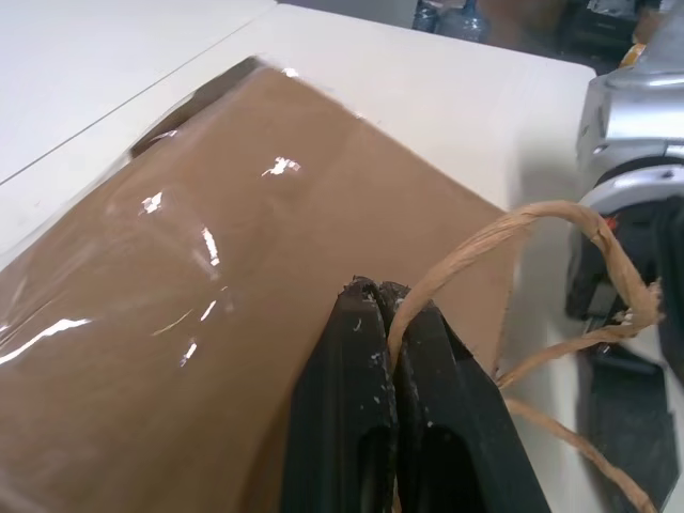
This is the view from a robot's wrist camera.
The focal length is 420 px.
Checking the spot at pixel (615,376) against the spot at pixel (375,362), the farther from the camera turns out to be the spot at pixel (615,376).
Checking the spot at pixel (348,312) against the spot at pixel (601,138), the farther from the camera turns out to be the spot at pixel (601,138).
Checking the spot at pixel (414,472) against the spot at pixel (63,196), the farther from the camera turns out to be the spot at pixel (63,196).
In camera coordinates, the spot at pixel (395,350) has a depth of 7 cm.
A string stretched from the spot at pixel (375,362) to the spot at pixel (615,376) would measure 17 cm.
